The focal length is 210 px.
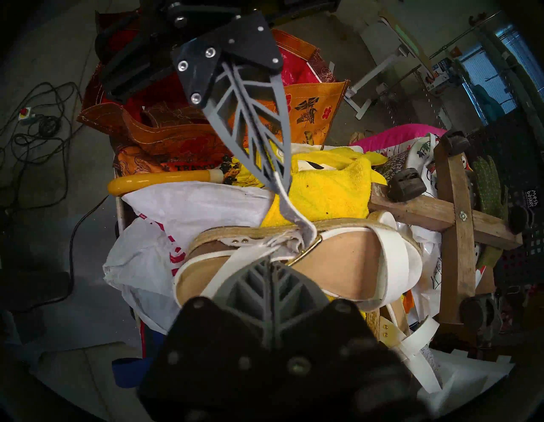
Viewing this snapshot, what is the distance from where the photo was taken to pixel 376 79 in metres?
2.29

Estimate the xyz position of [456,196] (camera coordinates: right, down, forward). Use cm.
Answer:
(30.7, -1.4, 29.6)

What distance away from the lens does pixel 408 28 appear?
2.00 meters

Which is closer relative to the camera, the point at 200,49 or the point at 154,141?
the point at 200,49

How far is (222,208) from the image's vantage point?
0.21m

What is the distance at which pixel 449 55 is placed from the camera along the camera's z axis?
1.43 m

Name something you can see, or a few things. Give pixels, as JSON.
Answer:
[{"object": "gold buckle", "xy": [307, 250]}]

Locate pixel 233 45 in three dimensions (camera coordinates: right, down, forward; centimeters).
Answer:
(-1.7, -7.5, 8.9)

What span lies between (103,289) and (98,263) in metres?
0.11

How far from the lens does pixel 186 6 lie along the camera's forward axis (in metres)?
0.07

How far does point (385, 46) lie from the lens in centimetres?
233.9

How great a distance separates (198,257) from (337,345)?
120mm

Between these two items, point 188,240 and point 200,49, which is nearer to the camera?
point 200,49

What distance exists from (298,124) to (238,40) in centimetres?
27.1

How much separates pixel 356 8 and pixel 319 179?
11.568 feet

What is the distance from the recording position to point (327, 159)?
14.85 inches

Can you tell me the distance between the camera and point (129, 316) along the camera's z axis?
75.7 cm

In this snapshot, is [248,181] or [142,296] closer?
[142,296]
